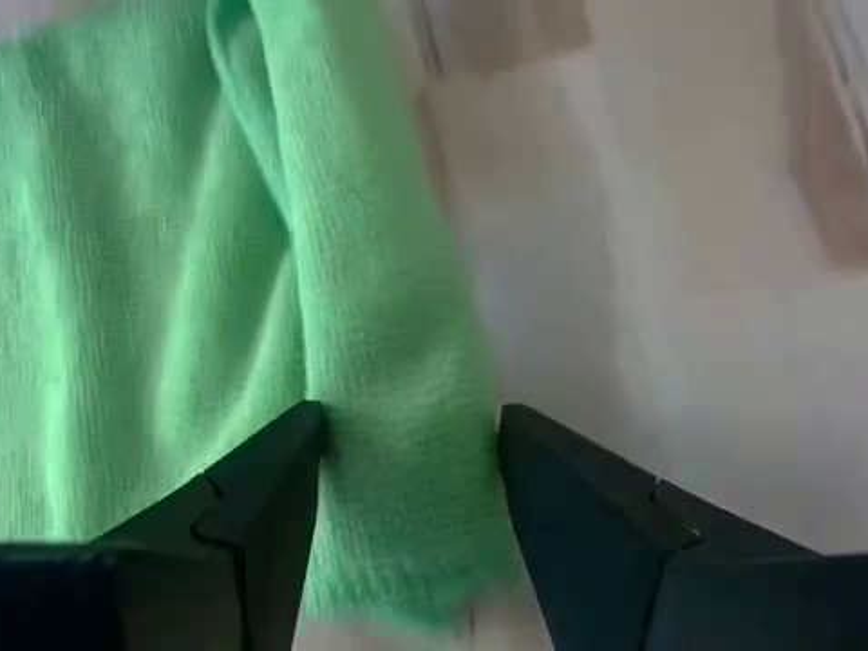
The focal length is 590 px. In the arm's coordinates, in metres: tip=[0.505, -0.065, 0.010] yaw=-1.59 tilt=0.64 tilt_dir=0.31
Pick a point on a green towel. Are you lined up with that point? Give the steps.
Green towel: at (120, 252)
Going straight down, the gripper lands at: (422, 433)
Error right in the picture ≈ -0.072 m
Error up in the picture ≈ 0.045 m
Picture right, in the arm's axes = (cos(yaw), sin(yaw)) = (cos(-1.59), sin(-1.59)) = (-0.019, -1.000)
Picture up, in the arm's axes = (-sin(yaw), cos(yaw)) = (1.000, -0.019)
Move = error right · picture right + error up · picture up = -0.072 · (-0.019, -1.000) + 0.045 · (1.000, -0.019) = (0.046, 0.071) m
New position = tip + move = (0.505, -0.065) + (0.046, 0.071) = (0.551, 0.006) m
Distance to move = √(0.046² + 0.071²) = 0.085 m
Lined up (within 0.02 m)? 0.085 ≥ 0.02, so no
